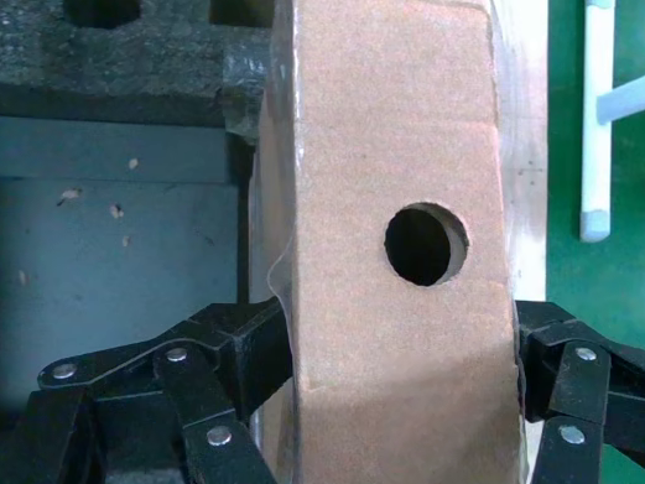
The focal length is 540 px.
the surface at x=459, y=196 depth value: 12 cm
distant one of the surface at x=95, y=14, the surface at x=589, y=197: the surface at x=589, y=197
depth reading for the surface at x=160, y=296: 41 cm
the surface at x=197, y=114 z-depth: 37 cm
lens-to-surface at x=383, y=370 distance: 11 cm
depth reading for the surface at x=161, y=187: 41 cm
